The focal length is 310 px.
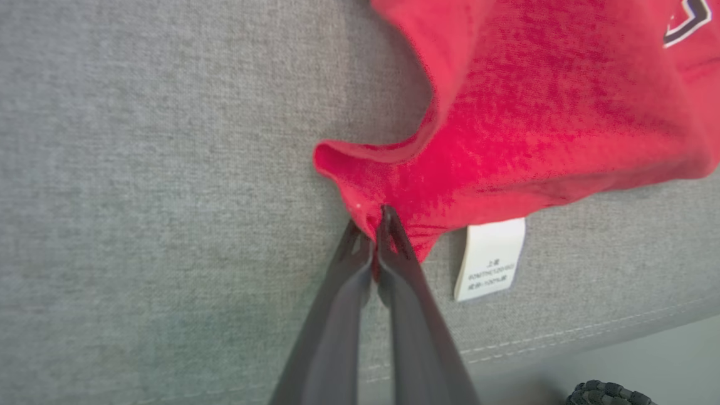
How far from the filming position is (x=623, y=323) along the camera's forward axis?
0.139 metres

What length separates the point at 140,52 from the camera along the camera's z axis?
0.086 meters

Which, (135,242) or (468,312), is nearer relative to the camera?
(135,242)

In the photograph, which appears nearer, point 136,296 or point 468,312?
point 136,296

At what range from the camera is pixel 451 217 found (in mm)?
108

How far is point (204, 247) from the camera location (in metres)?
0.087

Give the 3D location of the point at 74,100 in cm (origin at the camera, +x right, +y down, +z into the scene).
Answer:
(-7.7, -2.7, 8.0)

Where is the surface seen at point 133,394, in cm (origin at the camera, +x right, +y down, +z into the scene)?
(-6.3, 5.4, 8.4)

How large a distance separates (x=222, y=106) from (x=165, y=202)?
32 millimetres

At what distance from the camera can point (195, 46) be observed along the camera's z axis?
0.090 m

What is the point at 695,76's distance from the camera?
0.478ft

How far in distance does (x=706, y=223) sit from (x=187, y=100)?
0.253 metres

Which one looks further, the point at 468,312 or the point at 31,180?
the point at 468,312

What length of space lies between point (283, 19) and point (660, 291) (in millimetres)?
211

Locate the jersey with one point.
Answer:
[559, 107]

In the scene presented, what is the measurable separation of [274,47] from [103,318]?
9.3cm

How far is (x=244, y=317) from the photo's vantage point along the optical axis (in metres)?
0.091

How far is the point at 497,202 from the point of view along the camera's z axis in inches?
4.37
